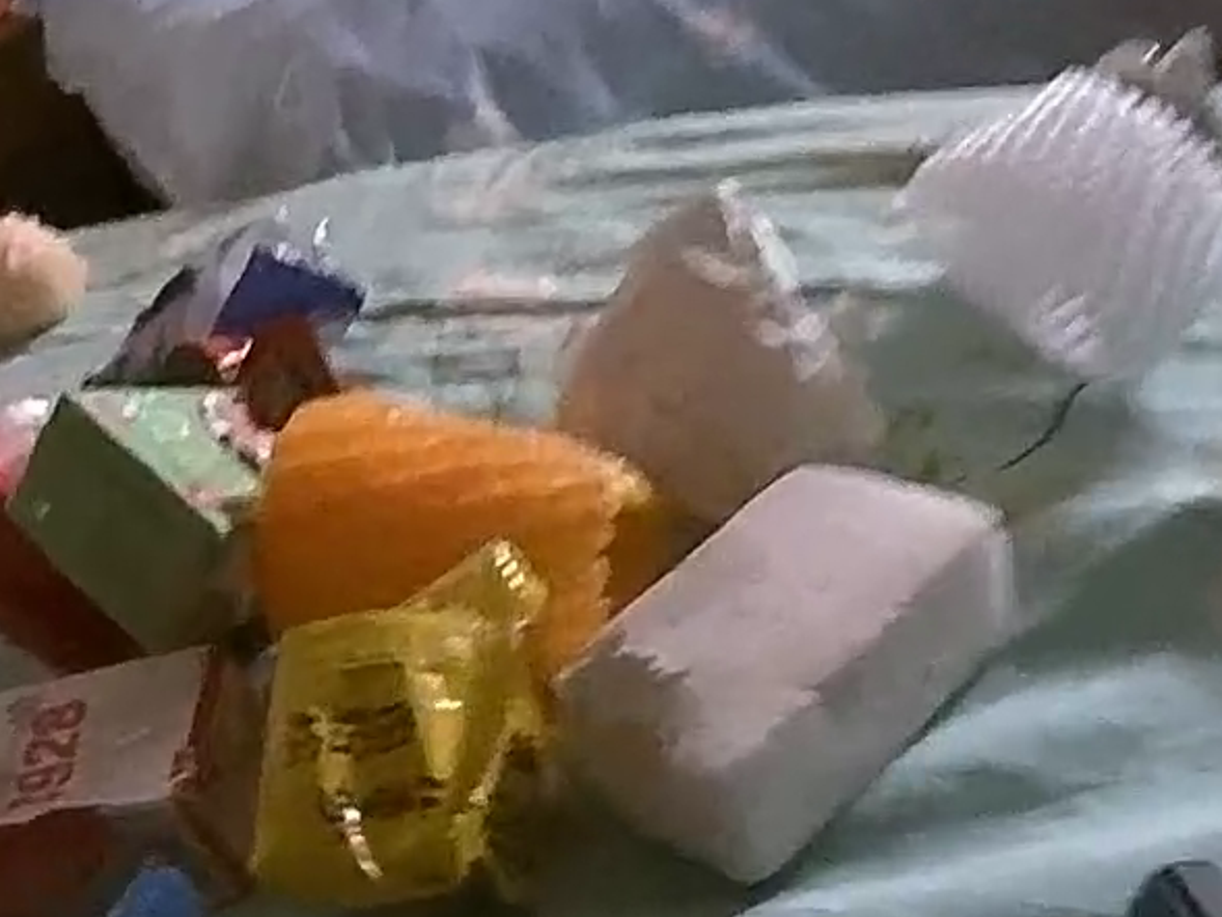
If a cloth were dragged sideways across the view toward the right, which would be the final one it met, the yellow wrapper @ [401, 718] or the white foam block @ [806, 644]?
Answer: the white foam block
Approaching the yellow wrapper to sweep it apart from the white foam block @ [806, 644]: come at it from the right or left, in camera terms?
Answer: right
